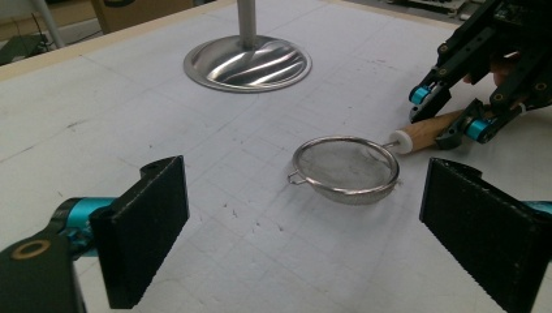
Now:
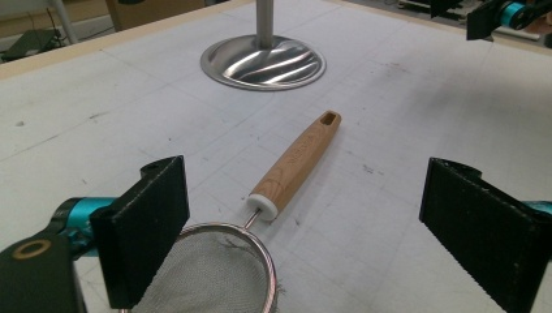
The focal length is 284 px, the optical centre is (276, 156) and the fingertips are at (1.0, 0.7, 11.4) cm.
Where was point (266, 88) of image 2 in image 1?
[250, 89]
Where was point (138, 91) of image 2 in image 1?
[118, 98]
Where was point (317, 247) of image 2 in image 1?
[301, 253]
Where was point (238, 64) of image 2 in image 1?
[222, 66]
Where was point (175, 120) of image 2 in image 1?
[156, 126]
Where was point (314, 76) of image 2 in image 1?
[299, 76]
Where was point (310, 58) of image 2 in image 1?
[295, 57]
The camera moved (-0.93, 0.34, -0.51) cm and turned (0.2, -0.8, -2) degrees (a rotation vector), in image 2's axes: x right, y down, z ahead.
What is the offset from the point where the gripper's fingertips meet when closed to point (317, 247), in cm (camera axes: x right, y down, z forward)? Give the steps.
Match in image 1: (301, 253)
Lens distortion: small
With the camera's turn undone = (301, 253) rotated by (-0.2, 0.8, 2) degrees = (302, 255)
Parallax in x = 302 - 317 = -15 px
Pixels from centre = 302 - 276 = 26 px
Depth = (focal length * move right - pixels from centre * move ahead) / parallax = (284 * (-0.93) - 26 * (-0.51)) / (-15) = (-264.12 - (-13.26)) / (-15) = -250.86 / (-15) = 16.7 cm
Right of the camera = (x - centre x) * depth / focal length = (317 - 276) * 16.7 / 284 = 2.4 cm
Down from the camera = (y - centre y) * depth / focal length = (247 - 156) * 16.7 / 284 = 5.4 cm
Offset = (right, down, depth) - fingertips = (2.4, 5.4, 16.7) - (1.0, 0.7, 11.4) = (1.4, 4.7, 5.3) cm
Between the fingers? no
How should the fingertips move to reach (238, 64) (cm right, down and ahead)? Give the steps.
Match in image 1: (222, 66)
Lens distortion: small
With the camera's turn undone = (222, 66) rotated by (-0.2, 0.8, 2) degrees = (229, 66)
Parallax in x = 229 - 238 = -9 px, too small to triangulate
Depth: about 31.4 cm
Right of the camera = (x - centre x) * depth / focal length = (238 - 276) * 31.4 / 284 = -4.2 cm
Down from the camera = (y - centre y) * depth / focal length = (64 - 156) * 31.4 / 284 = -10.2 cm
Offset = (right, down, depth) - fingertips = (-4.2, -10.2, 31.4) - (1.0, 0.7, 11.4) = (-5.2, -10.9, 20.0) cm
Between the fingers? no
